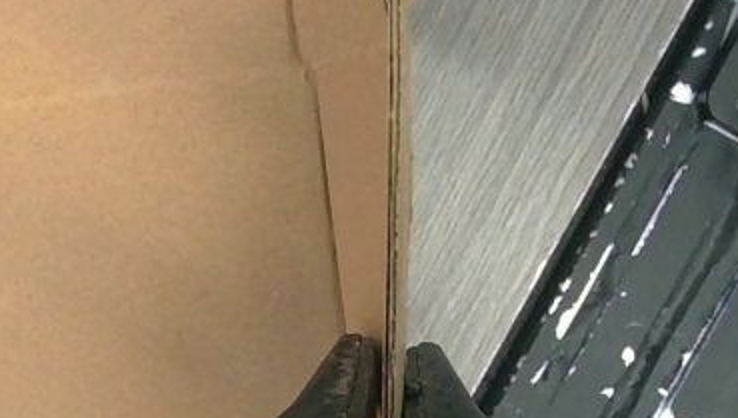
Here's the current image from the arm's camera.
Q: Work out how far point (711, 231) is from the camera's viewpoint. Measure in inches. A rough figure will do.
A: Around 13in.
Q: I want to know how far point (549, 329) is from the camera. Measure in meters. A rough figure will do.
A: Around 0.33m.
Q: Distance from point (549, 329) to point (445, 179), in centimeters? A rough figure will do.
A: Around 7cm.
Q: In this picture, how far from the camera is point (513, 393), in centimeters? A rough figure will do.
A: Around 33cm.
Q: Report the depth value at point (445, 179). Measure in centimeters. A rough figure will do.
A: Around 32cm.
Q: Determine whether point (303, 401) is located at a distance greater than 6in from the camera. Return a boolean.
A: False
